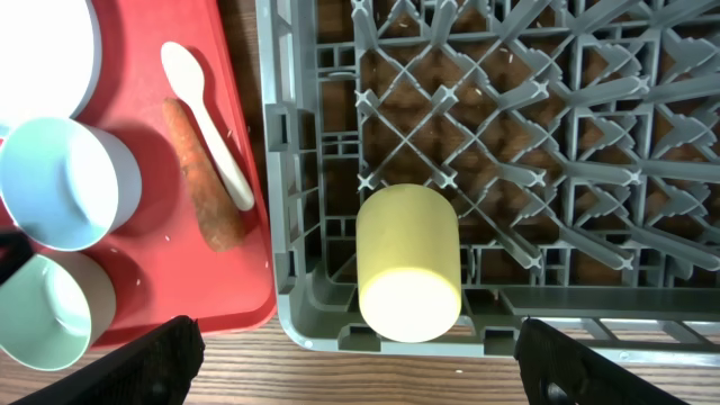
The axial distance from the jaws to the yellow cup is 10.6 centimeters.
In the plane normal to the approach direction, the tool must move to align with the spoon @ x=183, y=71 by 15.3 centimeters to the left and 4.3 centimeters up.
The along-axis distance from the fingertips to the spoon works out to 26.3 centimeters.
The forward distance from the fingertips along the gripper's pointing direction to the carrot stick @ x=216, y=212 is 20.4 centimeters.
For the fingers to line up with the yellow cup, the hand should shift 2.9 centimeters to the right.
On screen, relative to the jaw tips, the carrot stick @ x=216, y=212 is higher.
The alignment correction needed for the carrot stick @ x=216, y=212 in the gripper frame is 12.0 centimeters to the left and 6.5 centimeters down.
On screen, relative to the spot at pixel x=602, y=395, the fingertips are higher.
